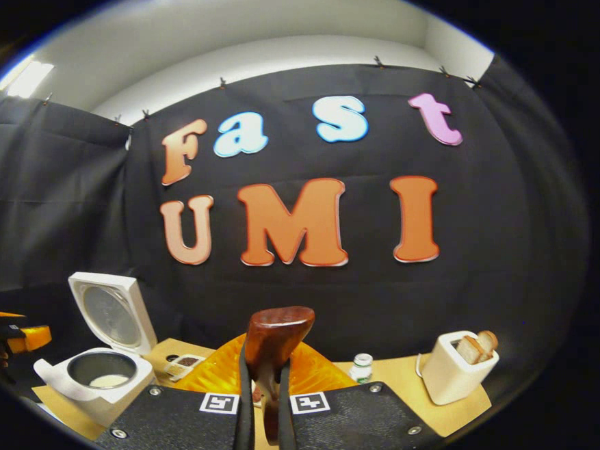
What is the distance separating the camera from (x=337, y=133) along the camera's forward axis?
71.1 centimetres

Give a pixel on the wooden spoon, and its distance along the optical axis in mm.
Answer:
(277, 335), 82 mm

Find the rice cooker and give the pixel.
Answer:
(102, 379)

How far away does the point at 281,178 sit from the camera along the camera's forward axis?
2.451ft

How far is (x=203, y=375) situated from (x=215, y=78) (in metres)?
1.332

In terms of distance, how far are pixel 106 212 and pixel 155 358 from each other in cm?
96.3

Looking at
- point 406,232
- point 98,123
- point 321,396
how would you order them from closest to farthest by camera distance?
point 321,396
point 406,232
point 98,123

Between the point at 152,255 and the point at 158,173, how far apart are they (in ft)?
1.535

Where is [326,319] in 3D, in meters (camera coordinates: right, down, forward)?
(0.104, 0.364, 0.696)

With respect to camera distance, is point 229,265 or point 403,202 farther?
point 229,265

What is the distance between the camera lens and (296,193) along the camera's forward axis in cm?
73.1

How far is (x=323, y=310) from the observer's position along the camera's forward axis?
27.60 inches

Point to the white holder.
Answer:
(455,369)

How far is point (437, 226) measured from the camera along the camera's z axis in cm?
63.3

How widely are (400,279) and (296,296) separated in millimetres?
360

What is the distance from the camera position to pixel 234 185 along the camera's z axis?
2.579 ft

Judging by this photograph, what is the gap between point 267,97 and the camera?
769 millimetres

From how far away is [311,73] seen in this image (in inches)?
29.28

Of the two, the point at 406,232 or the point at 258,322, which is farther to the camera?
the point at 406,232

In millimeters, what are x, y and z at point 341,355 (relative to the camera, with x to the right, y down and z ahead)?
(179, 536, 674)
